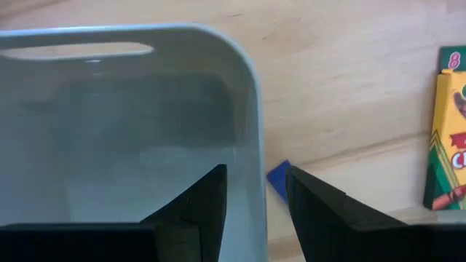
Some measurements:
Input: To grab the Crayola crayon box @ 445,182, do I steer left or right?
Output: right
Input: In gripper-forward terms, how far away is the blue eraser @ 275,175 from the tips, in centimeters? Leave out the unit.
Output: 5.1
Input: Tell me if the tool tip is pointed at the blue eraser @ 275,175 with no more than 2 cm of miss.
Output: nope
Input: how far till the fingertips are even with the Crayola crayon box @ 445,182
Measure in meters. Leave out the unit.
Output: 0.048
